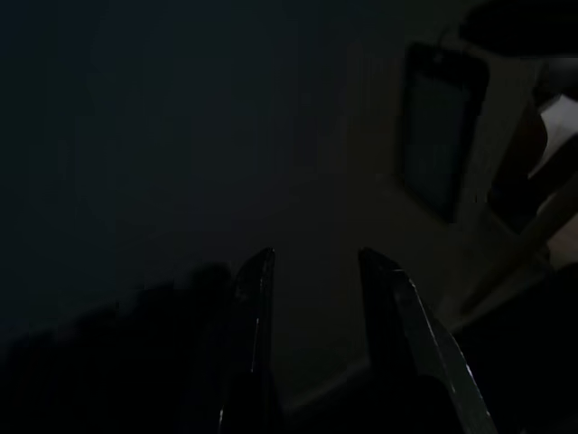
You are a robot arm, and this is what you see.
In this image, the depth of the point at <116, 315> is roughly 0.326 m.
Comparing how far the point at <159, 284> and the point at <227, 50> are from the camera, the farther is the point at <159, 284>.
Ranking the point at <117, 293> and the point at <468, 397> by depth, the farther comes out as the point at <117, 293>.
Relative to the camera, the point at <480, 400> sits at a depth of 0.063 m.
